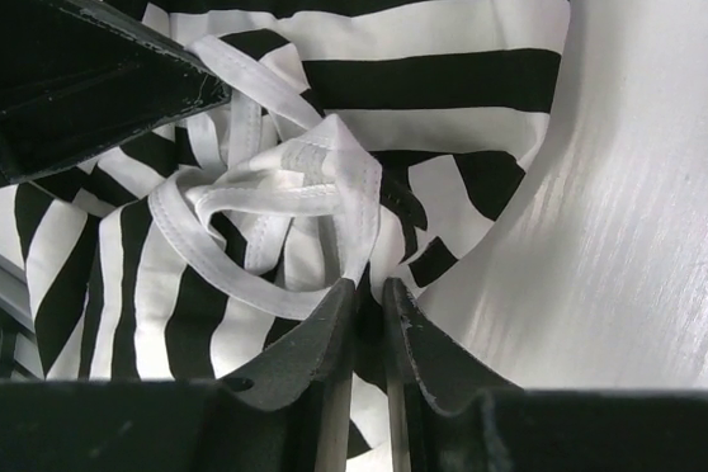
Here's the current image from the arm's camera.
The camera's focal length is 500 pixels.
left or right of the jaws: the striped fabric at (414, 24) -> right
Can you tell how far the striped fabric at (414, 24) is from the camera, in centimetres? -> roughly 19.0 cm
